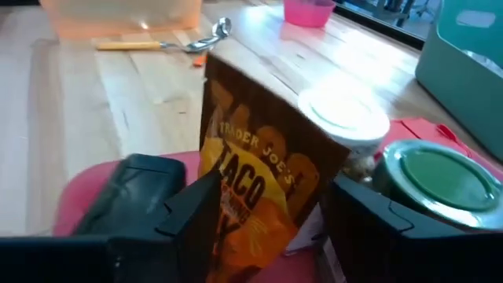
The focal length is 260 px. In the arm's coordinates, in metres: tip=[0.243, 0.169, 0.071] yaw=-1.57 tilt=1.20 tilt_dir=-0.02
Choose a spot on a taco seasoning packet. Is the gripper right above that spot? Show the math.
Taco seasoning packet: pixel (251, 189)
Spot straight below the gripper: (275, 183)
Offset right in the image ~ -0.010 m
Offset up in the image ~ -0.009 m
Image right, in the arm's axes = (cos(yaw), sin(yaw)) = (cos(-1.57), sin(-1.57)) = (0.001, -1.000)
Image up, in the arm's axes = (-sin(yaw), cos(yaw)) = (1.000, 0.001)
Move = offset right * image right + offset up * image up = -0.010 * (0.001, -1.000) + (-0.009) * (1.000, 0.001) = (-0.009, 0.010) m
Target = tip + move = (0.243, 0.169) + (-0.009, 0.010) = (0.234, 0.179) m
Length of the move = sqrt((-0.009)**2 + 0.010**2) = 0.013 m
Lined up (within 0.02 m)? 0.013 < 0.02, so yes
